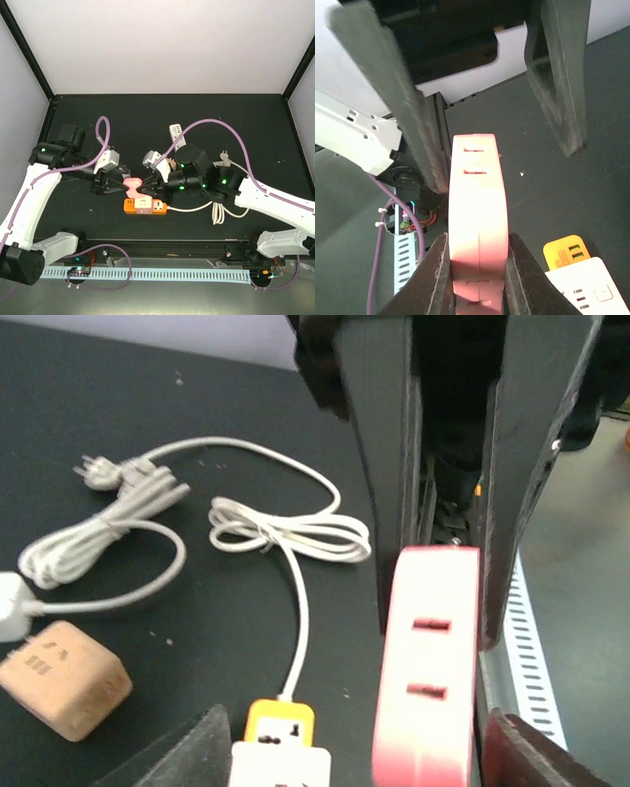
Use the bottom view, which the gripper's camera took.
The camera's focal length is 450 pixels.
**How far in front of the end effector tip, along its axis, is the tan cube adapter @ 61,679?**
About 0.169 m

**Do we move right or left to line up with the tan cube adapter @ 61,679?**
Left

